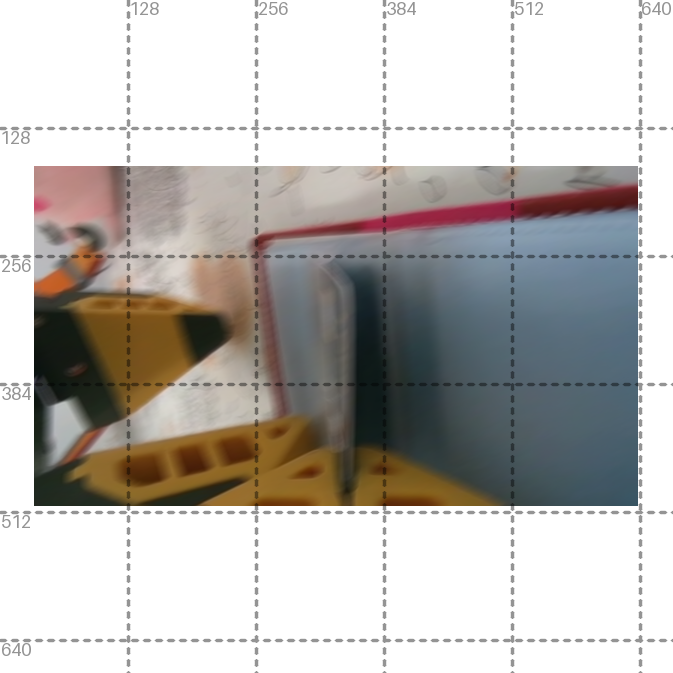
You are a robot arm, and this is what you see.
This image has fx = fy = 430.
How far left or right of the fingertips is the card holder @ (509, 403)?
right: 0.031 m
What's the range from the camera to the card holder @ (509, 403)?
around 0.084 m
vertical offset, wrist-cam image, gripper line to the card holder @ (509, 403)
up: 0.019 m
